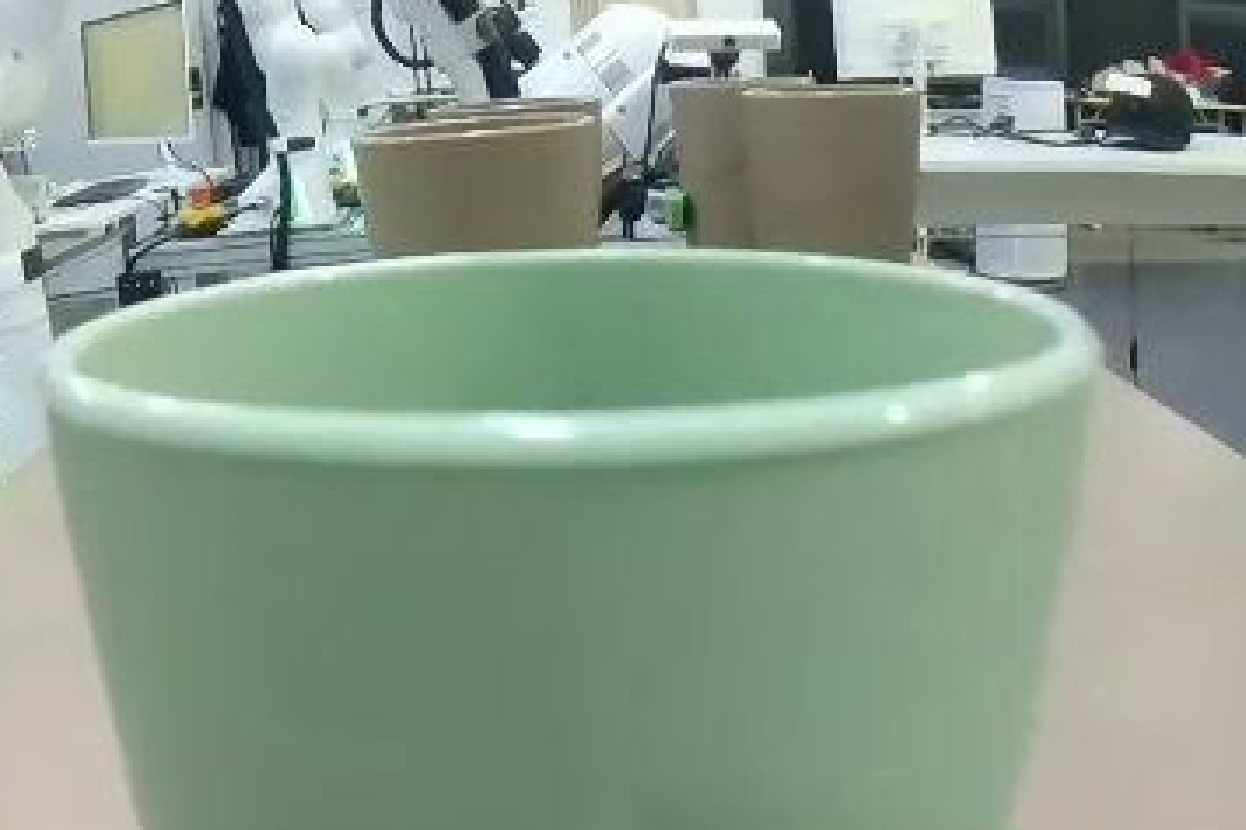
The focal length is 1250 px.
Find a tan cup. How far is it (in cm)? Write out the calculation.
Location: (491, 180)
Endpoints: (362, 186), (600, 172)
Size in the image = sqrt((600 - 362)^2 + (186 - 172)^2) = 238 px
True size: about 8.2 cm
Depth = focal length * true size / size in the image = 1250 * 8.2 / 238 = 43.1 cm
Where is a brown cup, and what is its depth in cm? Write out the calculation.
Location: (834, 152)
Endpoints: (750, 173), (918, 173)
Size in the image = 918 - 750 = 168 px
True size: about 7.9 cm
Depth = focal length * true size / size in the image = 1250 * 7.9 / 168 = 58.8 cm
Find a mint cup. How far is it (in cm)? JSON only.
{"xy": [575, 611], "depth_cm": 6.1}
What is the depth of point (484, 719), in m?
0.063
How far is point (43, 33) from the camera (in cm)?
90.9
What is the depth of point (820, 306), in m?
0.116
